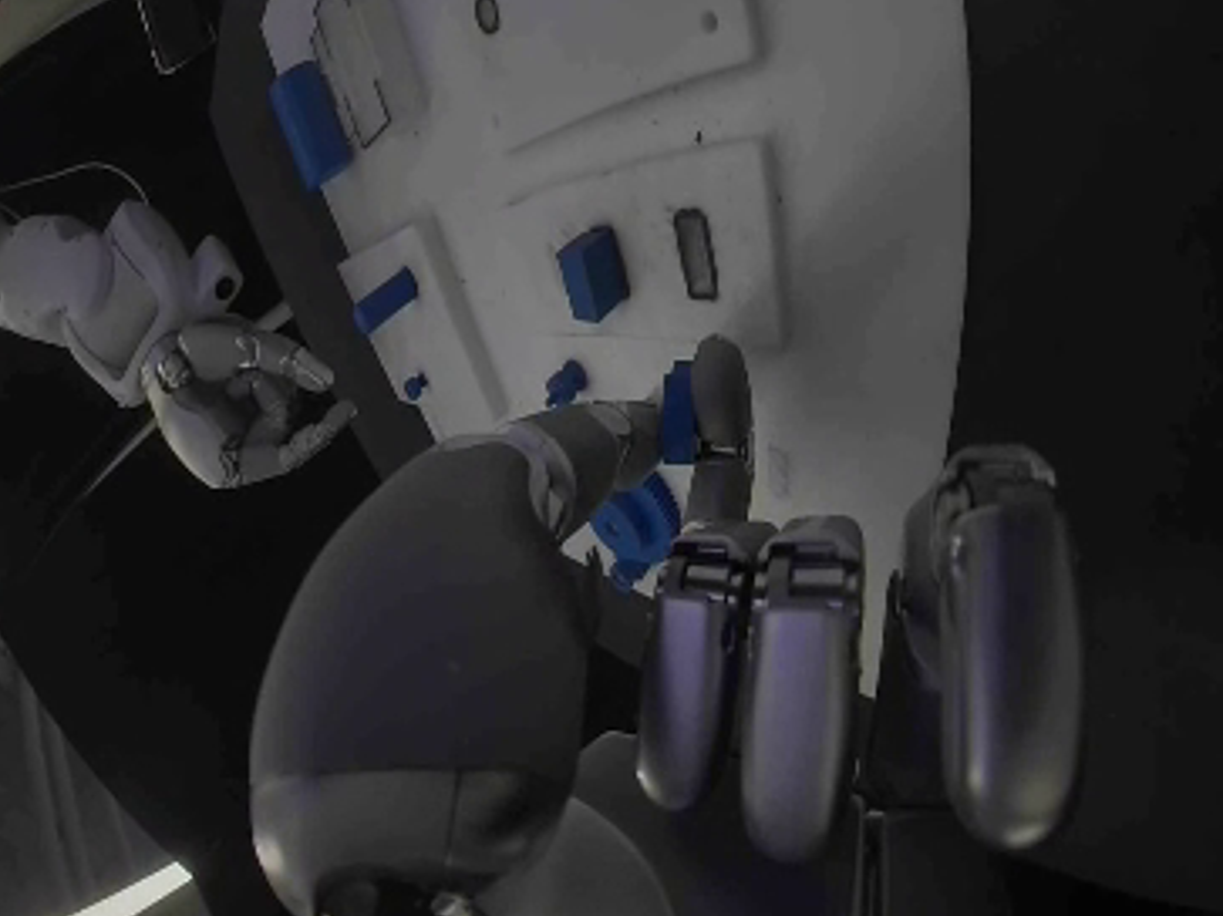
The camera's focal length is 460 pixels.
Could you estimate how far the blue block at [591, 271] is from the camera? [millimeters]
Approximately 146 mm
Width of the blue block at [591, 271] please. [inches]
Approximately 0.8 in
